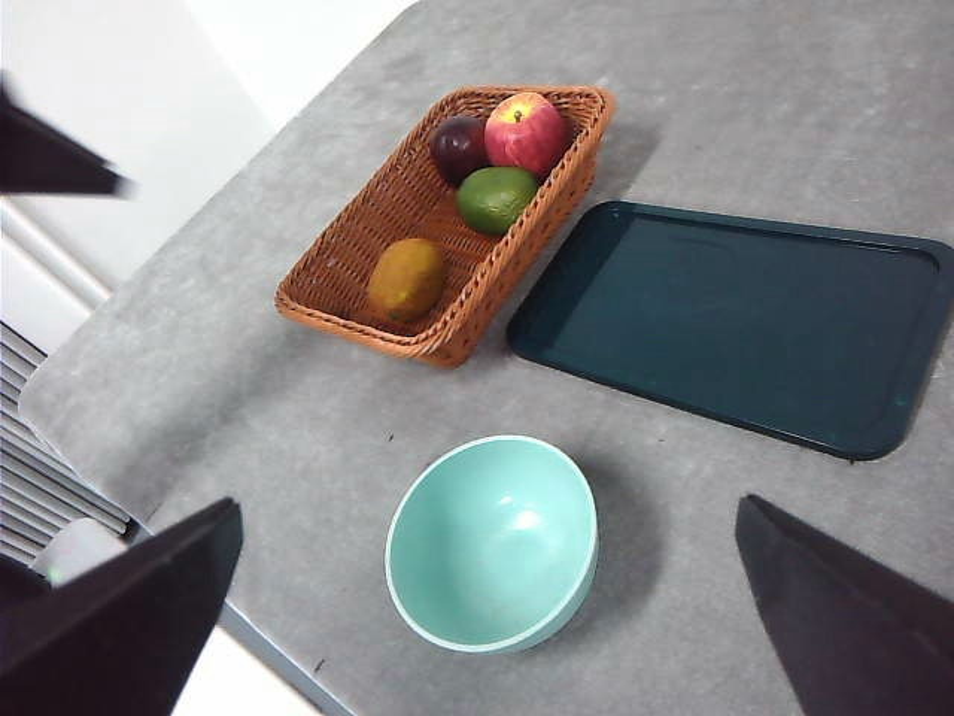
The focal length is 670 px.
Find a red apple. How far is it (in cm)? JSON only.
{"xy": [528, 133], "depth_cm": 54.7}
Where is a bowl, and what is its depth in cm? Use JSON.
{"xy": [492, 536], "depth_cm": 40.4}
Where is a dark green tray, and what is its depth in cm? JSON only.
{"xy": [790, 331], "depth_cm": 42.4}
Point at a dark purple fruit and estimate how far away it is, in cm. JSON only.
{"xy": [458, 155], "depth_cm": 59.0}
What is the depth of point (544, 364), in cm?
48.4
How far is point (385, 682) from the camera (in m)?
0.388
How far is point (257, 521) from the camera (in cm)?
49.5
